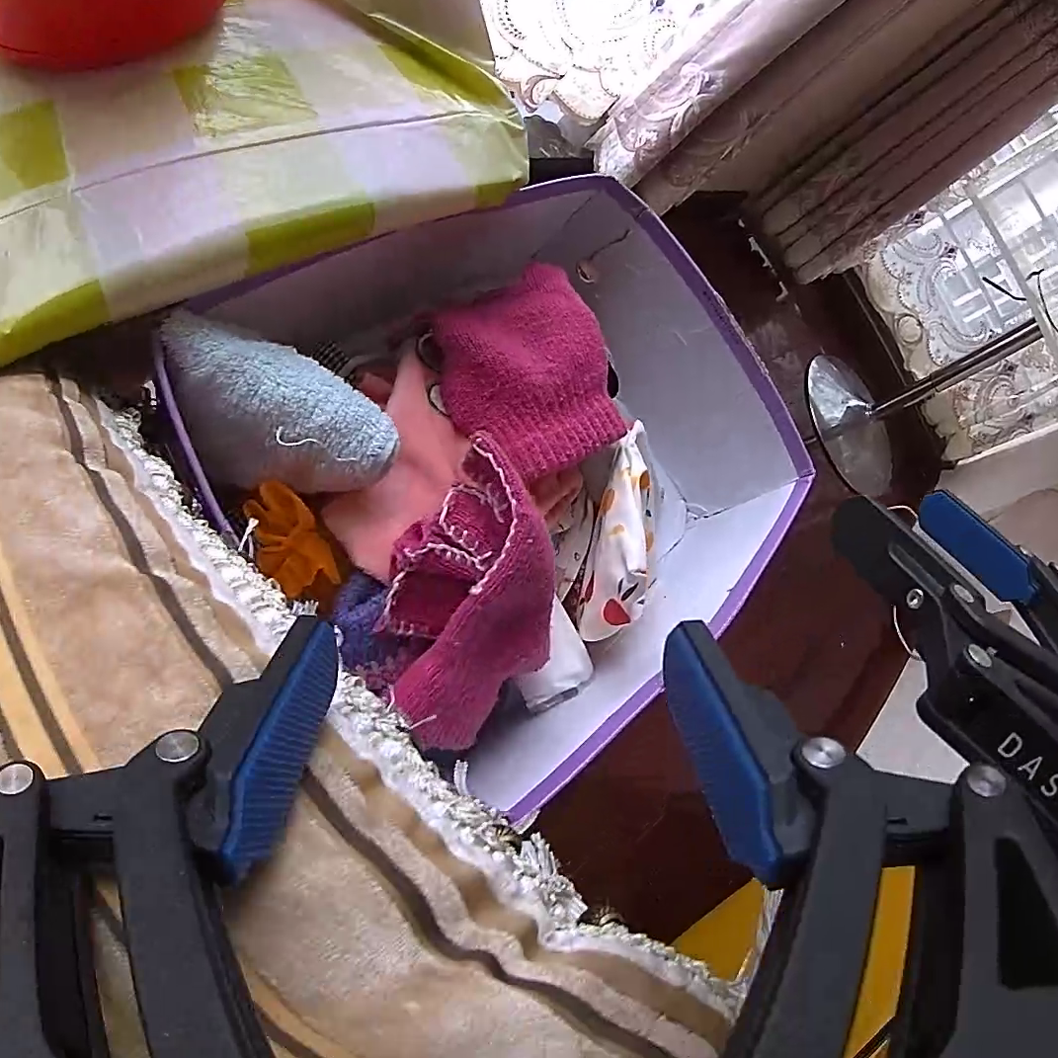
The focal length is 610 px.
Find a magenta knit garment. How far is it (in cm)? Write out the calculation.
Location: (529, 387)
Edge pixels: (448, 418), (604, 339)
Span in the image = √((604 - 448)² + (418 - 339)²) = 175 px
True span ≈ 9.2 cm
Depth = focal length · true span / span in the image = 610 · 9.2 / 175 = 32.1 cm
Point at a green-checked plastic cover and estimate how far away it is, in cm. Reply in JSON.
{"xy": [15, 180], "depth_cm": 15.8}
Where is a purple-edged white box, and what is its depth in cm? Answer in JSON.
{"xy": [746, 417], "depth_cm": 38.8}
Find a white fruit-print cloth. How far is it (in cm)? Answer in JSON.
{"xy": [622, 545], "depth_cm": 28.5}
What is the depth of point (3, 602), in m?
0.092
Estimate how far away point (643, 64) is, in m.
1.020
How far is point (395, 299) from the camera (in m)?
0.348
